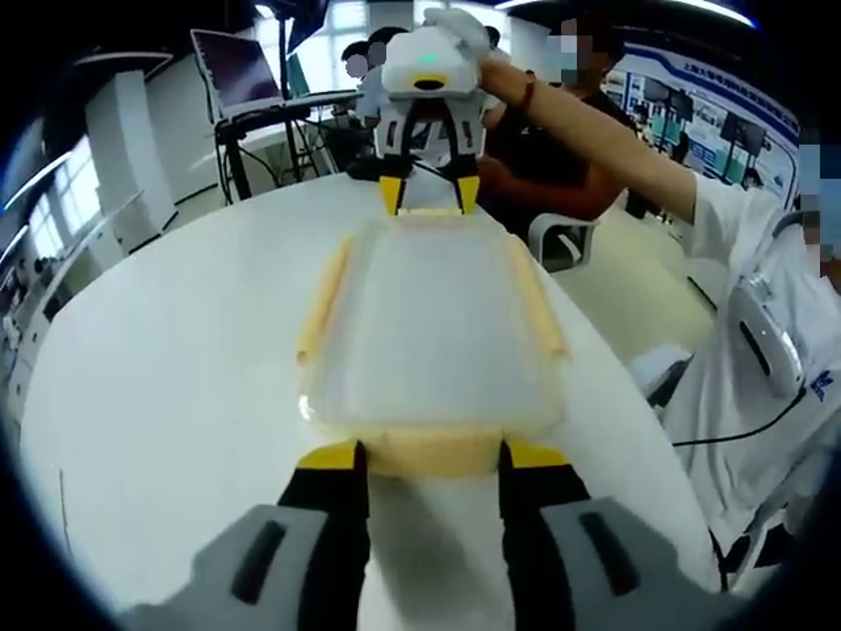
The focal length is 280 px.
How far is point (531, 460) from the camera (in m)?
0.08
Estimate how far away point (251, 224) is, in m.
0.29
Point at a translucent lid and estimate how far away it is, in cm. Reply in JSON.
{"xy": [430, 342], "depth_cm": 16.0}
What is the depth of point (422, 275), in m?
0.20
